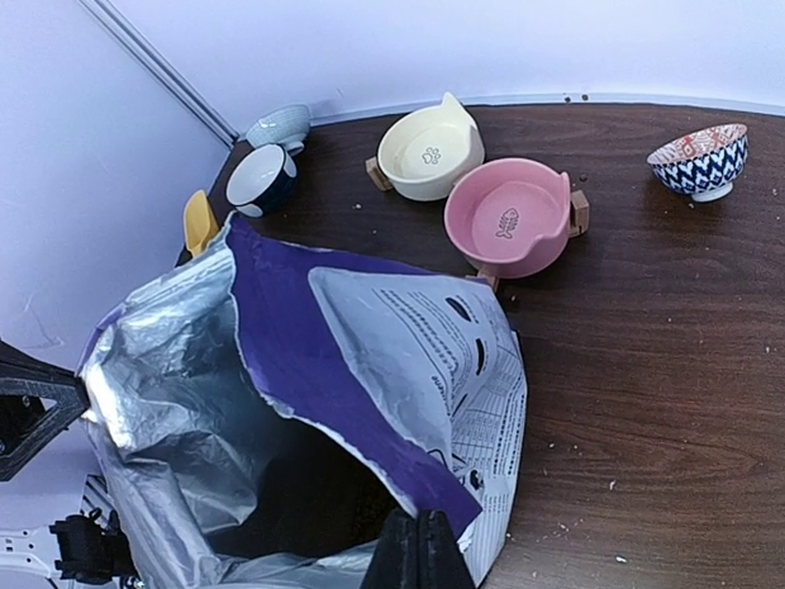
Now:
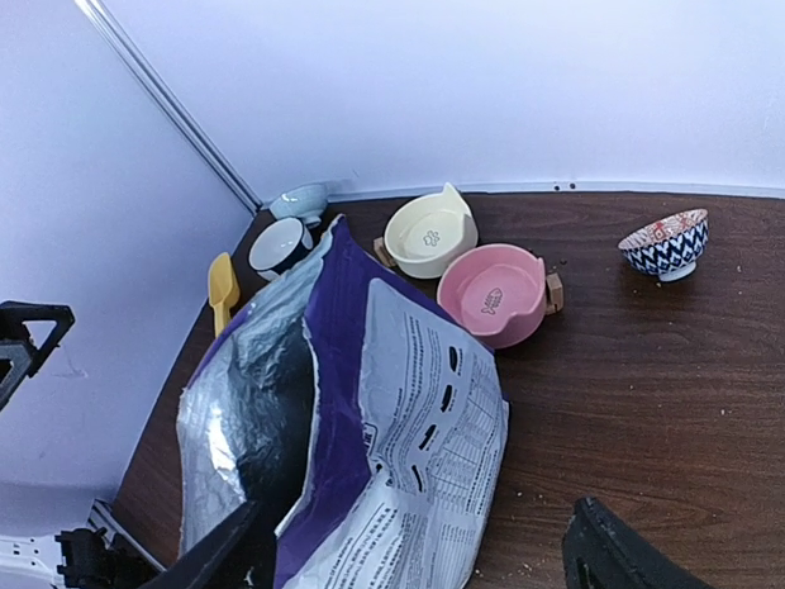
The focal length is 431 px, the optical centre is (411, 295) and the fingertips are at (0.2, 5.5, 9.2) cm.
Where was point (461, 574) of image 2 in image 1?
[496, 547]
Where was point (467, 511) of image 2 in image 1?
[495, 473]
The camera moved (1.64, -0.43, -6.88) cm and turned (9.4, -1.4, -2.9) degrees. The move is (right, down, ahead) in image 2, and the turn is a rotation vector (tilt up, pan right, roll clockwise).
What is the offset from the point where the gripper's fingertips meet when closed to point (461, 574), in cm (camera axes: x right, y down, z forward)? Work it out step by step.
Same point in image 1: (496, 547)
Lens distortion: too large to triangulate
Estimated depth ≈ 29.6 cm
Right of the camera ≈ 4.0 cm
Down from the camera ≈ 22.5 cm
Offset = (right, down, depth) − fingertips = (4.0, 22.5, 29.6) − (0.2, 5.5, 9.2) = (3.8, 17.0, 20.4) cm
Between the fingers? no
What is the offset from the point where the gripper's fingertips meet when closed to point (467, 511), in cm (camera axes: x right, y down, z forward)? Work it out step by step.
Same point in image 1: (495, 473)
Lens distortion: too large to triangulate
Estimated depth ≈ 30.1 cm
Right of the camera ≈ 4.3 cm
Down from the camera ≈ 16.5 cm
Offset = (right, down, depth) − fingertips = (4.3, 16.5, 30.1) − (0.2, 5.5, 9.2) = (4.1, 11.0, 20.9) cm
Between the fingers? no
